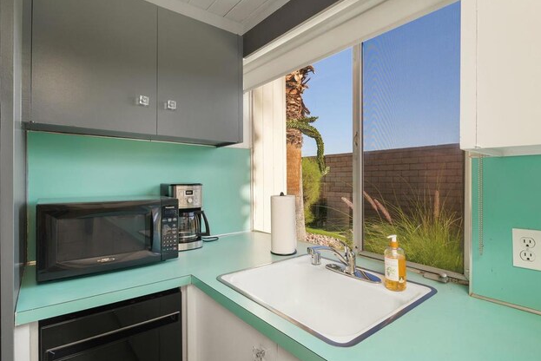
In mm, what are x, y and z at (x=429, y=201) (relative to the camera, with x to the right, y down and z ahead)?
(703, 94, 1214)

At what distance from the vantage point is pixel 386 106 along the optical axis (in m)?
1.34

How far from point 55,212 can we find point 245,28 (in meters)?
1.71

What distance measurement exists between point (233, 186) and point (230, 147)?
29 centimetres

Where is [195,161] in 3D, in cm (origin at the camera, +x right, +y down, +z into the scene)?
(-51, -13, 188)

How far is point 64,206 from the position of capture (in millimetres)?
1106

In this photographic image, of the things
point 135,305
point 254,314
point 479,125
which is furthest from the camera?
point 135,305

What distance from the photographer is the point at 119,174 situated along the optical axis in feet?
5.20

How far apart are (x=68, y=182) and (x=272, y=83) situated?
4.83 feet

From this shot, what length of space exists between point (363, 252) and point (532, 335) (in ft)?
2.42

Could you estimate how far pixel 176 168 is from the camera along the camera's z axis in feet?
5.88

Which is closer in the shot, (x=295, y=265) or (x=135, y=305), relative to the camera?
(x=135, y=305)

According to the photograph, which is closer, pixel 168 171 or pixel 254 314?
pixel 254 314

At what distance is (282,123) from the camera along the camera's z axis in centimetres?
204

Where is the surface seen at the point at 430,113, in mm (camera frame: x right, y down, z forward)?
(695, -293, 1195)

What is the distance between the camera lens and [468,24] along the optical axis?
70 centimetres

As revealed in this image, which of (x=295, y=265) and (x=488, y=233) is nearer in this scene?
(x=488, y=233)

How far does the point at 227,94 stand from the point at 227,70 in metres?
0.14

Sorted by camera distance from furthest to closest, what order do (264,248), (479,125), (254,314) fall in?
(264,248)
(254,314)
(479,125)

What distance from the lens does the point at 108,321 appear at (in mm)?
1020

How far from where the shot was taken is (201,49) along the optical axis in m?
1.54

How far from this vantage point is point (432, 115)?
1187mm

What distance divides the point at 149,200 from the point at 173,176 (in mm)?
465
